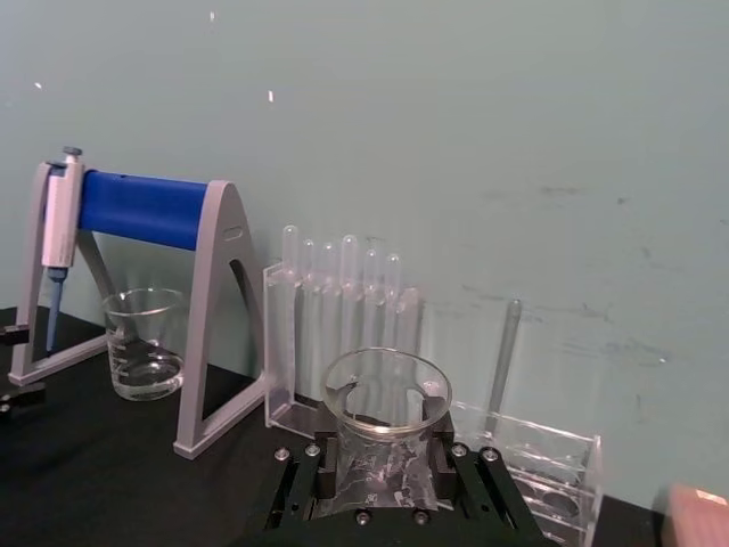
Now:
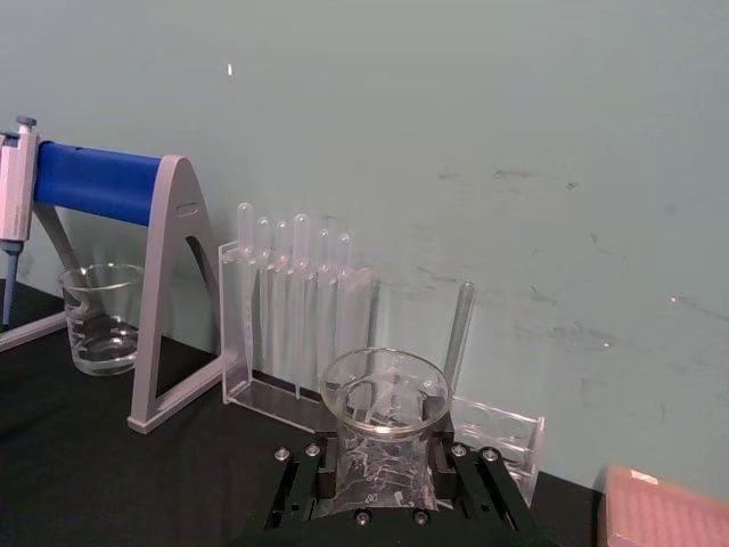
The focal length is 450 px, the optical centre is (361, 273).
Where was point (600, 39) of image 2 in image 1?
[649, 57]
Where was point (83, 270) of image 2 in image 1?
[122, 295]
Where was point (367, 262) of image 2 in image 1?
[411, 282]
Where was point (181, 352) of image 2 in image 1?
[219, 376]
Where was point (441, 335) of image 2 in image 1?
[488, 354]
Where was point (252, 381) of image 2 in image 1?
[293, 403]
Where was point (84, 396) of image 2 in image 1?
[127, 421]
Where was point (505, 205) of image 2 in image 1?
[553, 222]
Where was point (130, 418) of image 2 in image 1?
[176, 444]
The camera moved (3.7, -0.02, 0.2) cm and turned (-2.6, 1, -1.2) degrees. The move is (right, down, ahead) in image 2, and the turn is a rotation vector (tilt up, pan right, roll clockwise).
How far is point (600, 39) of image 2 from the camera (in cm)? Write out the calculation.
Same point in image 1: (649, 57)
Lens distortion: small
Without the rotation = (649, 57) rotated by (2.6, -1, 1.2) degrees = (649, 40)
Parallax in x = 649 - 600 = 49 px
Pixels from centre = 649 - 361 = 288 px
Depth = (focal length * move right - pixels from centre * move ahead) / parallax = (450 * 3.7 - 288 * 0.2) / 49 = (1665 - 57.6) / 49 = 1607.4 / 49 = 32.8 cm
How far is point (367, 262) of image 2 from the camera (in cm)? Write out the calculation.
Same point in image 1: (411, 282)
Lens distortion: small
Without the rotation = (411, 282) rotated by (2.6, -1, 1.2) degrees = (403, 263)
Parallax in x = 403 - 367 = 36 px
Pixels from centre = 403 - 361 = 42 px
Depth = (focal length * move right - pixels from centre * move ahead) / parallax = (450 * 3.7 - 42 * 0.2) / 36 = (1665 - 8.4) / 36 = 1656.6 / 36 = 46.0 cm
